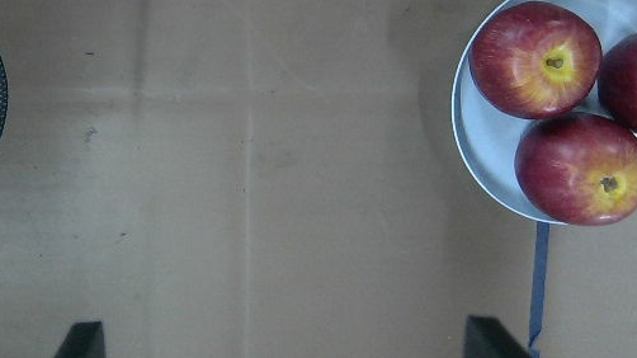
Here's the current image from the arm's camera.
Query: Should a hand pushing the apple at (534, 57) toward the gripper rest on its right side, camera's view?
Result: yes
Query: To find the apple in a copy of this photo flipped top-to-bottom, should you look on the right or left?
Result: right
